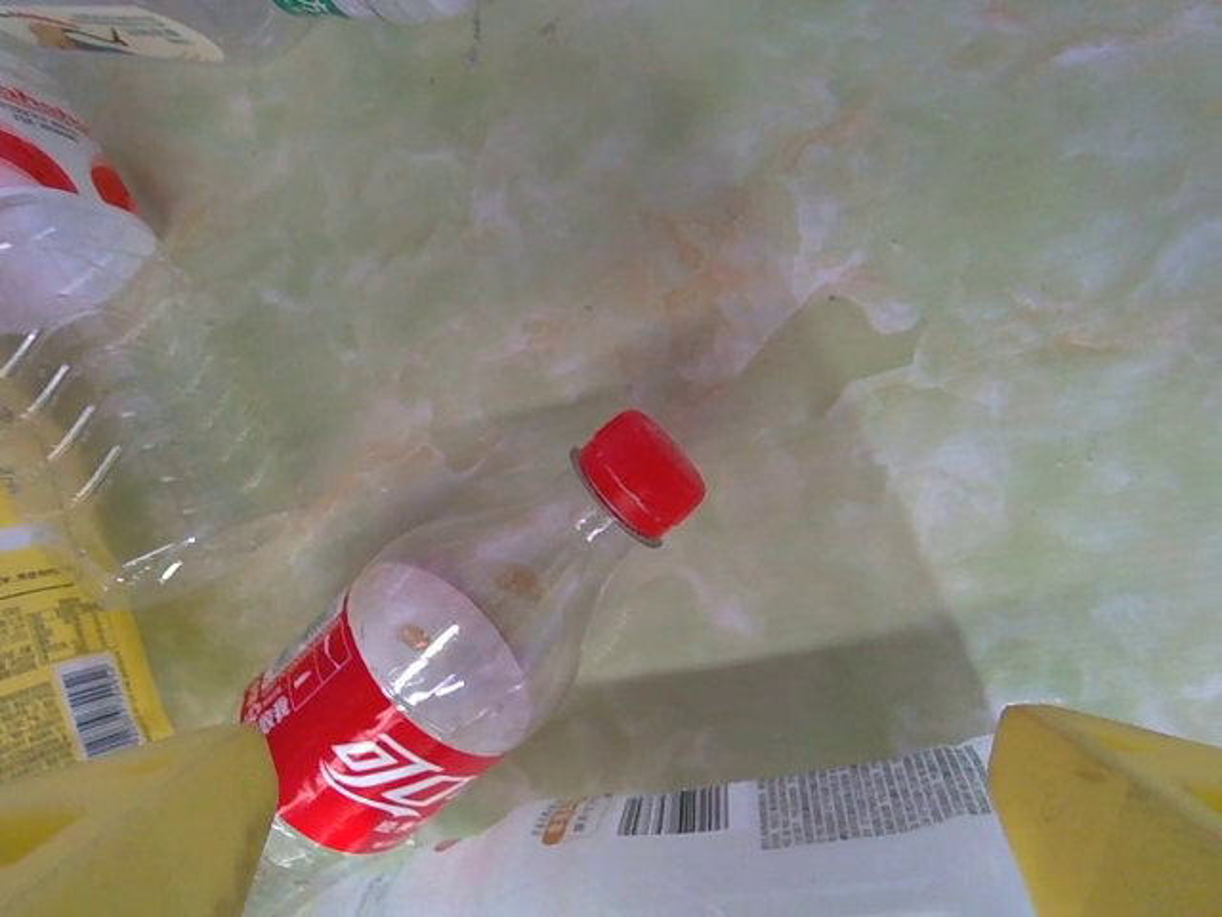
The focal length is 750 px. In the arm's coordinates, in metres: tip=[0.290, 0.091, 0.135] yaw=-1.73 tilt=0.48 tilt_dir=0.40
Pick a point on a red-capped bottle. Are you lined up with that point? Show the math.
Red-capped bottle: pixel (459, 669)
Going straight down, the gripper lands at: (742, 570)
Offset right in the picture ≈ -0.064 m
Offset up in the picture ≈ -0.016 m
Picture right, in the arm's axes = (cos(yaw), sin(yaw)) = (cos(-1.73), sin(-1.73)) = (-0.159, -0.987)
Picture up, in the arm's axes = (-sin(yaw), cos(yaw)) = (0.987, -0.159)
Move = offset right × picture right + offset up × picture up = -0.064 × (-0.159, -0.987) + (-0.016) × (0.987, -0.159) = (-0.006, 0.066) m
New position = tip + move = (0.290, 0.091) + (-0.006, 0.066) = (0.284, 0.157) m
Distance to move = √((-0.006)² + 0.066²) = 0.066 m
Lined up (within 0.02 m)? 0.066 ≥ 0.02, so no
